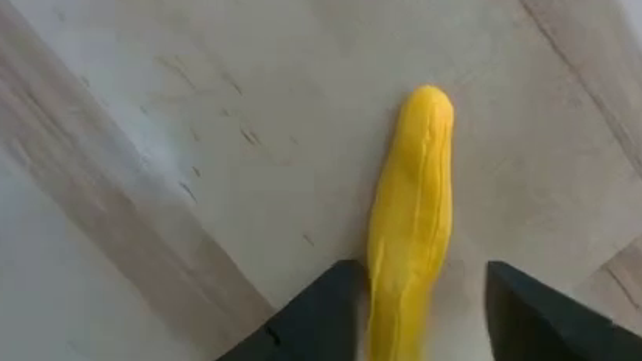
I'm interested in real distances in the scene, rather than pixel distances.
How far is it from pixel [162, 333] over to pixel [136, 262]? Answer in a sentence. The distance from pixel [162, 333] to pixel [136, 262] is 17mm.
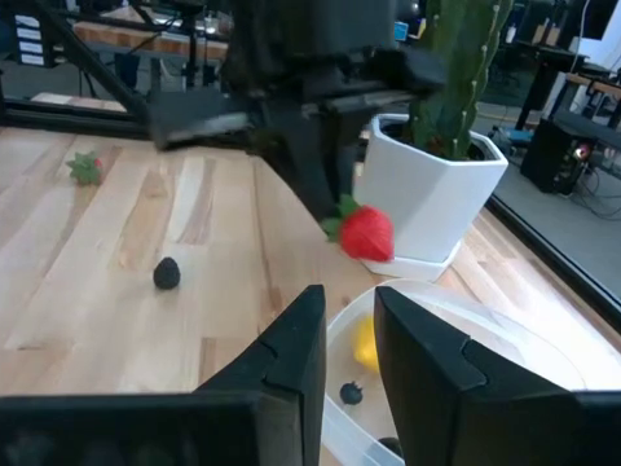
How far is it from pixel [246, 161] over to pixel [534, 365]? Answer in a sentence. The distance from pixel [246, 161] to pixel [534, 365] is 471mm.
